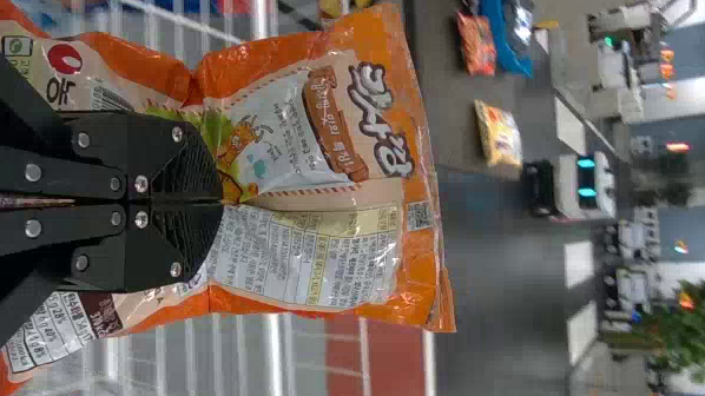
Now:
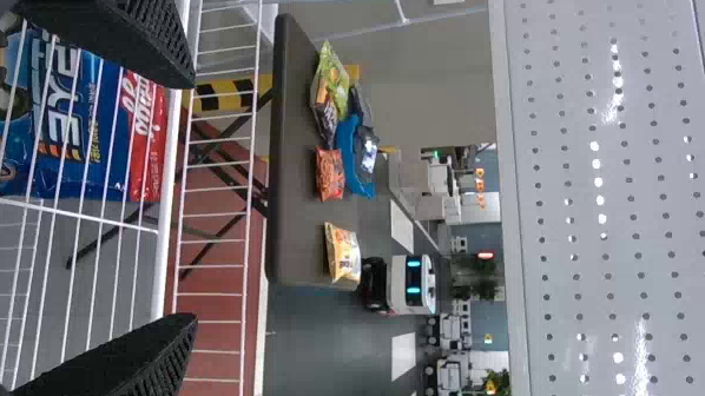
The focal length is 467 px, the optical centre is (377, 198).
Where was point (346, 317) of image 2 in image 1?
[512, 223]
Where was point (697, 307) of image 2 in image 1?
out of view
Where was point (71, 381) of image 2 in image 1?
on the gripper
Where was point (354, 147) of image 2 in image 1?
[503, 14]
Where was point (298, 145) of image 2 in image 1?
[436, 11]
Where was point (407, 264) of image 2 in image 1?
[578, 164]
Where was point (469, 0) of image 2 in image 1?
out of view
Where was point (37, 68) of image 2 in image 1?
out of view
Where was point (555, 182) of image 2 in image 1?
out of view
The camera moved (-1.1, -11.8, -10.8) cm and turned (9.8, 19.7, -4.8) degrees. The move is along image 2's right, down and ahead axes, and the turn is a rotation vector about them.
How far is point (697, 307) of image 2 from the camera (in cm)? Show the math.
Match in image 1: out of view, so can't triangulate
Depth by eye ≈ 36.2 cm
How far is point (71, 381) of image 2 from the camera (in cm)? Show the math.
Match in image 1: it moves with the camera, so can't triangulate
Depth by eye ≈ 11.1 cm
